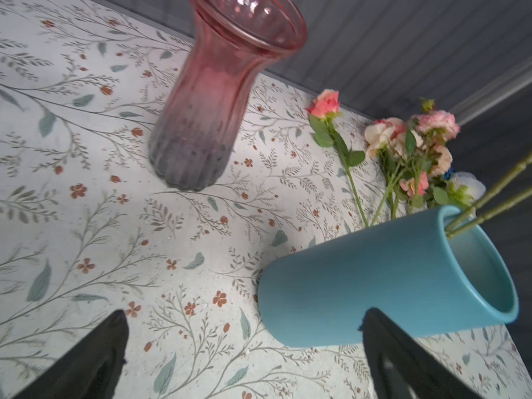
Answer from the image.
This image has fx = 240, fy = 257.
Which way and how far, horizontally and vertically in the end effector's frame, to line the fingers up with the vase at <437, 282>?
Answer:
right: 4.4 in, down: 0.9 in
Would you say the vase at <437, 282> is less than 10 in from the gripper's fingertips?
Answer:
yes
